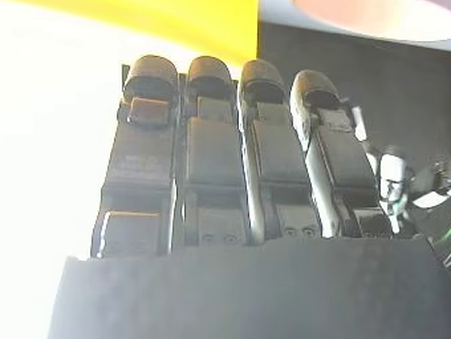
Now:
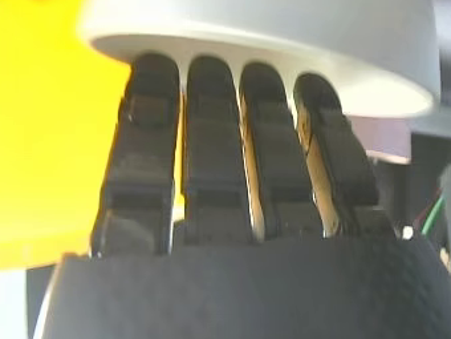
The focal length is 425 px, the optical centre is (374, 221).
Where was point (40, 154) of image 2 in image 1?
out of view
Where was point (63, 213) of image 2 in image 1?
[170, 1]
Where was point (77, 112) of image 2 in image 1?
out of view
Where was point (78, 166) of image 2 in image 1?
out of view
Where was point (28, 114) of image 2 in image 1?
out of view
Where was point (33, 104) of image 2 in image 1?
out of view
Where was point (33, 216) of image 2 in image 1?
out of view
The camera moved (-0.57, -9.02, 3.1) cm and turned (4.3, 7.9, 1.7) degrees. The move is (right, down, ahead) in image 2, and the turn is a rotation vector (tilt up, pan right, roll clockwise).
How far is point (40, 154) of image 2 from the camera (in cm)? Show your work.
In image 1: out of view, so can't triangulate
Depth ≈ 16.5 cm
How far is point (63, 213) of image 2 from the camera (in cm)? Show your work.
In image 1: (170, 1)
Lens distortion: too large to triangulate
Depth ≈ 17.3 cm
